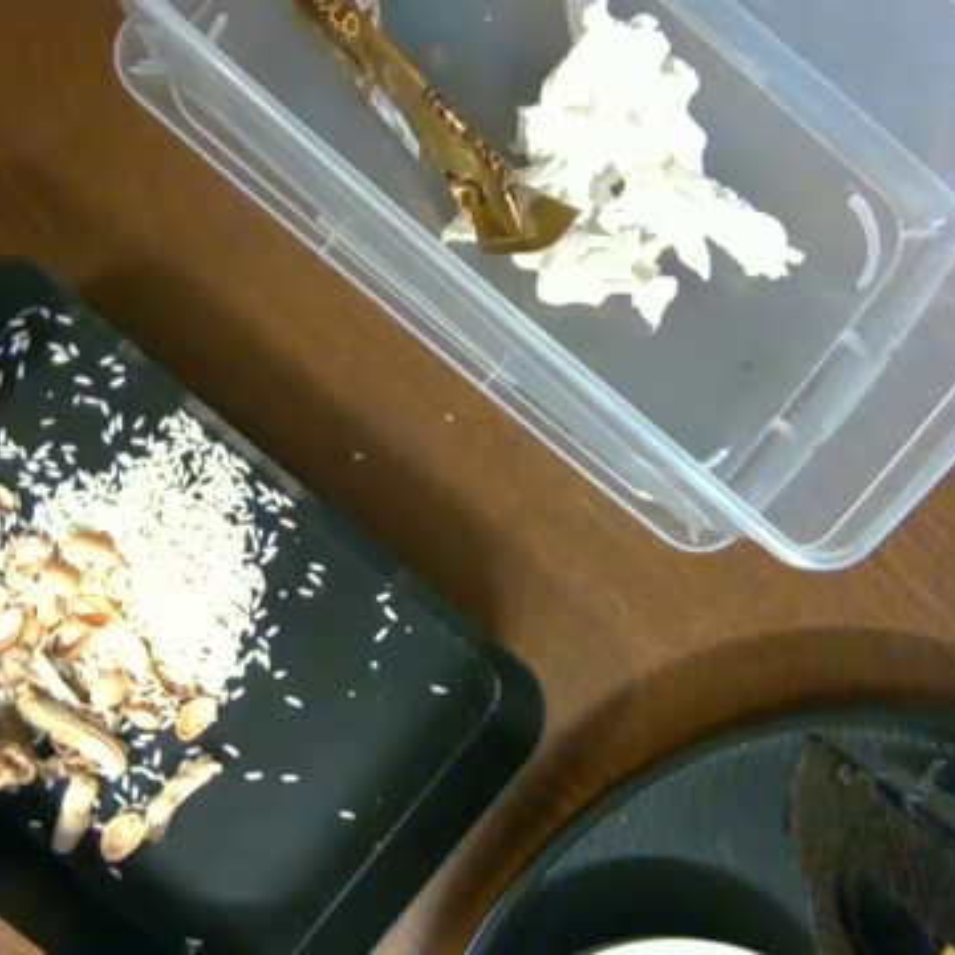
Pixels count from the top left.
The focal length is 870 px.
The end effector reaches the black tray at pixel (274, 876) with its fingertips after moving 4 centimetres left, 22 centimetres down and 17 centimetres forward.
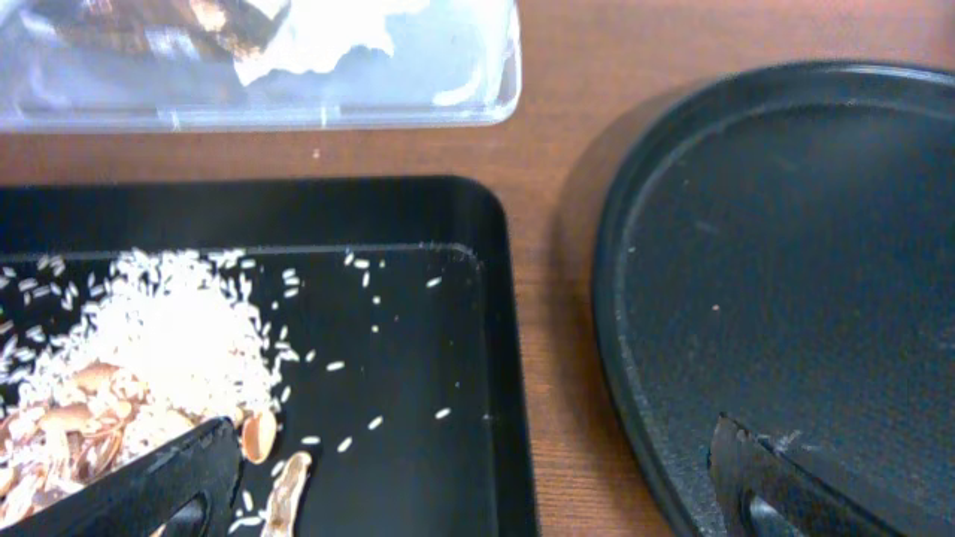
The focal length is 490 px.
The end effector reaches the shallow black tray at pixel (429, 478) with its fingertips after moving 2 centimetres left, 8 centimetres down and 6 centimetres forward.
